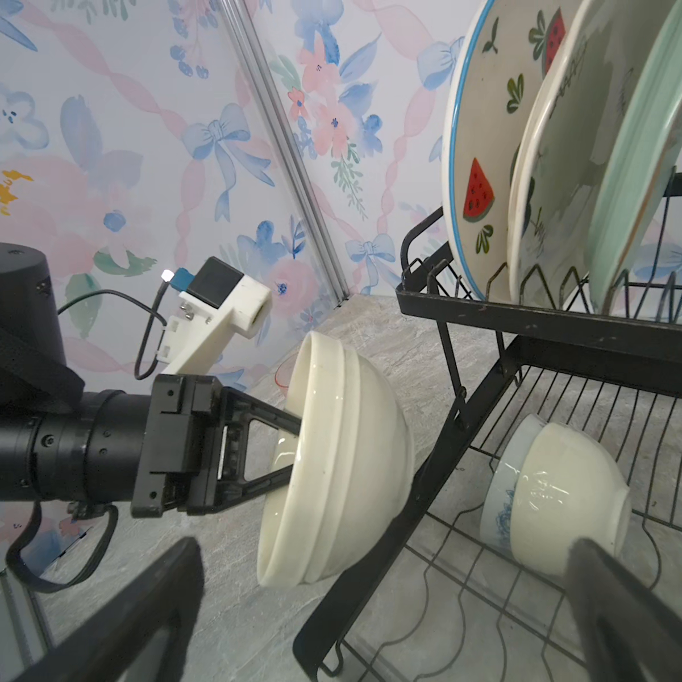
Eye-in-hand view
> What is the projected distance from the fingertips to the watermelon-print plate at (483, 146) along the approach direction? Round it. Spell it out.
Nineteen centimetres.
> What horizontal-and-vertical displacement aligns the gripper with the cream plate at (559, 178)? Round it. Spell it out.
Eleven centimetres right, then seven centimetres up.
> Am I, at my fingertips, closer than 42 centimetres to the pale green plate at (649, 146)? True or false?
True.
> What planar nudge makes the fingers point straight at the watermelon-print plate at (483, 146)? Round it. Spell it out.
Six centimetres right, then eight centimetres up.
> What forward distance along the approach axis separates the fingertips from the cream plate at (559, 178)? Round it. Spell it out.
Nineteen centimetres.
